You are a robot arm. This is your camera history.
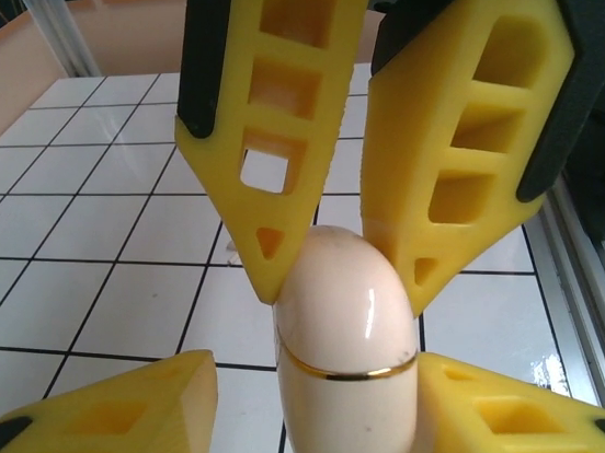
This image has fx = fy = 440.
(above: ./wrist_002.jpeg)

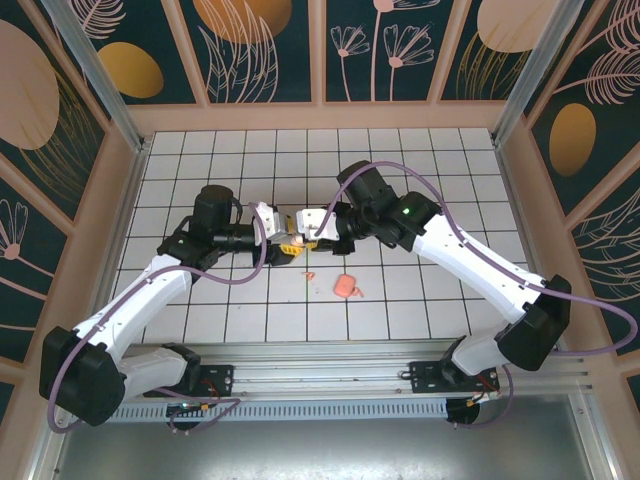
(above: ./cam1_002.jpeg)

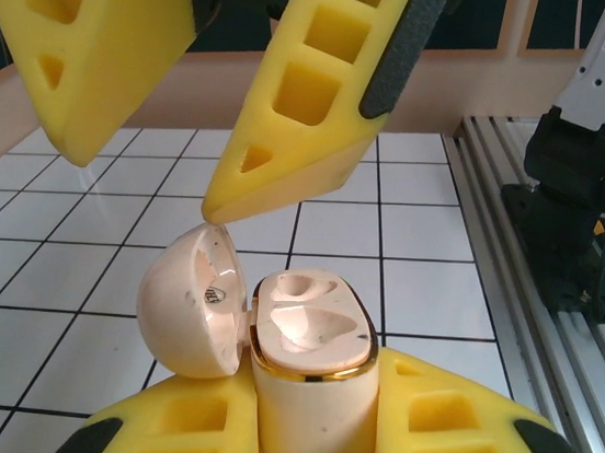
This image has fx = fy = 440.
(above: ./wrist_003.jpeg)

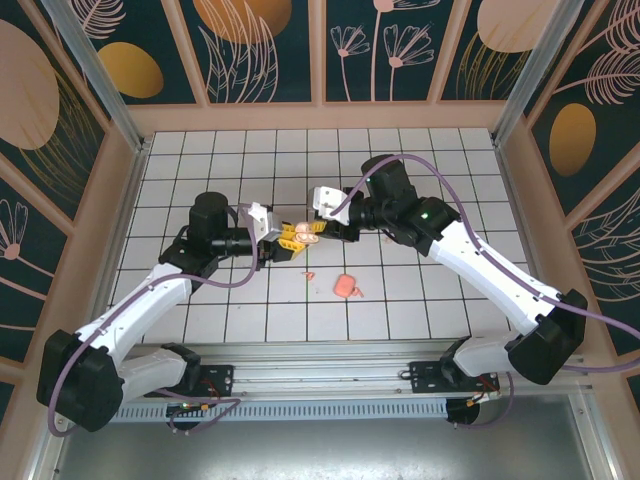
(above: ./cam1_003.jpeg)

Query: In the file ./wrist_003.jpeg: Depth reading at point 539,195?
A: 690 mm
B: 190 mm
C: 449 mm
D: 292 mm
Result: C
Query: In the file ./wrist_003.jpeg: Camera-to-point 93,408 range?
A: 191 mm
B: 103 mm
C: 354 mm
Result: C
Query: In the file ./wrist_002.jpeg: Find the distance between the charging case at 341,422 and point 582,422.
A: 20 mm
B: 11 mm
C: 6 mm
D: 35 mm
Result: D
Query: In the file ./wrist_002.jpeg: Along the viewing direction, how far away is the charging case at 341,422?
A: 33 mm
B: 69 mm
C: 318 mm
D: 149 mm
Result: B
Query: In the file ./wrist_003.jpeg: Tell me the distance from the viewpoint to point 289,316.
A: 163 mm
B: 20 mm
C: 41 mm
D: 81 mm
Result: D
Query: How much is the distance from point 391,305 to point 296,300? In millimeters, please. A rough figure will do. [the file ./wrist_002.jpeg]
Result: 16 mm
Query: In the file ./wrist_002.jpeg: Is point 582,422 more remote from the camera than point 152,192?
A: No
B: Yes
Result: A
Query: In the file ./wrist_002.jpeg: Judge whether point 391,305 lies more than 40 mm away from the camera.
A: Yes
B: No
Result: A
